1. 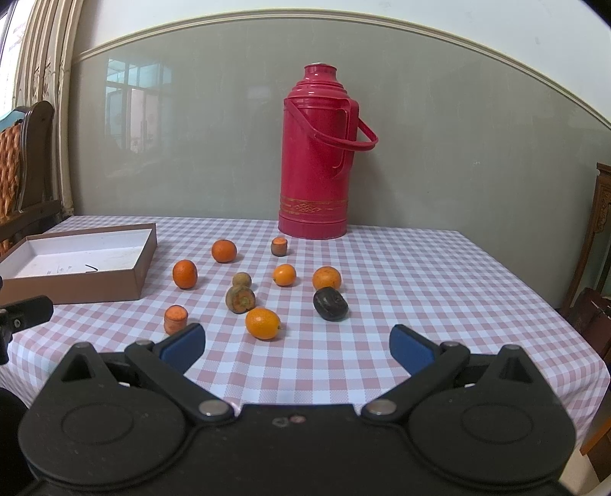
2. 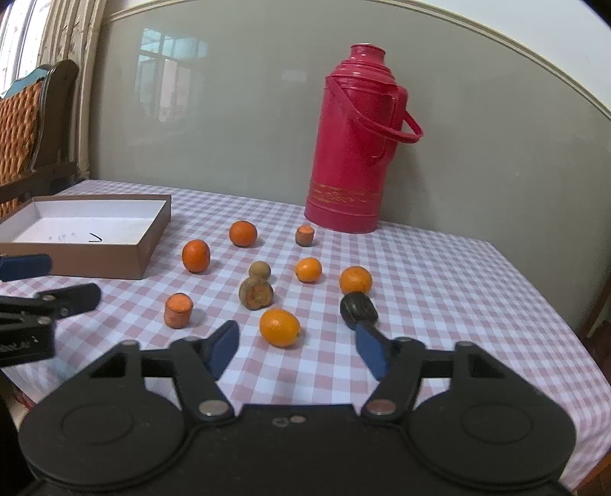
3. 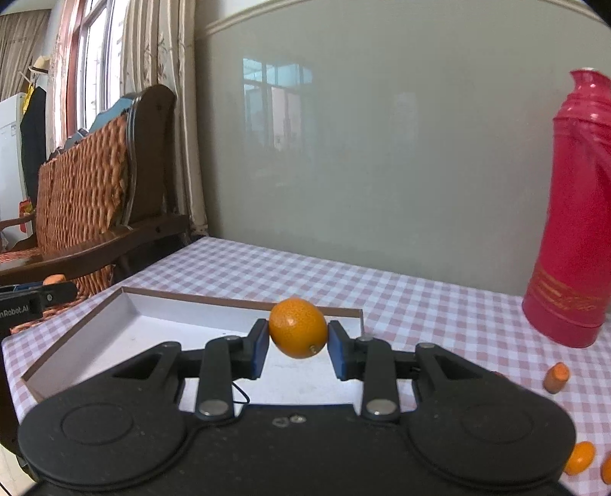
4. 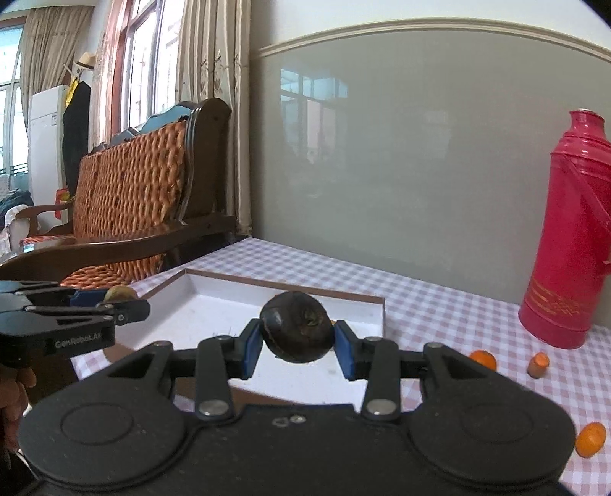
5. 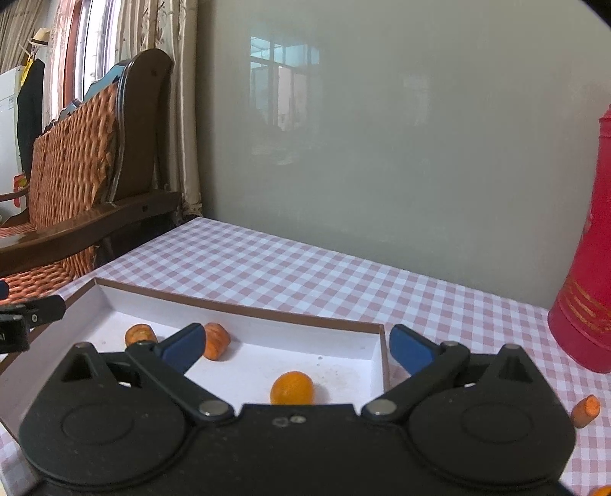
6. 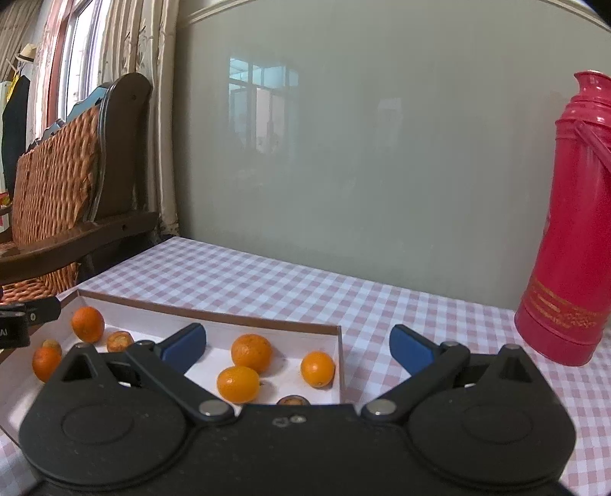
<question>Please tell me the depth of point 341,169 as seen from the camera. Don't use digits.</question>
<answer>Forty-five centimetres</answer>
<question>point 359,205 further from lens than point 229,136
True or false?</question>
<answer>False</answer>
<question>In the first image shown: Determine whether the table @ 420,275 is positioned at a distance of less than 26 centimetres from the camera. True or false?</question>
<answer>False</answer>
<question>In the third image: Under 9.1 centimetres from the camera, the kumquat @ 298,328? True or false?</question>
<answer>False</answer>
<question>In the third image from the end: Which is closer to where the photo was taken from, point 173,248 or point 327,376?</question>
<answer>Point 327,376</answer>
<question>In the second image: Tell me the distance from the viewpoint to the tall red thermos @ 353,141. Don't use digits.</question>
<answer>Forty-six centimetres</answer>
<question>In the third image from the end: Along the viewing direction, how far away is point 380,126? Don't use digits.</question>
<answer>Fifty-four centimetres</answer>
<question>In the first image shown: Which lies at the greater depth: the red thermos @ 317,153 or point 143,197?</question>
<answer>Point 143,197</answer>
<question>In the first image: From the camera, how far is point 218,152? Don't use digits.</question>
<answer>Sixty-seven centimetres</answer>
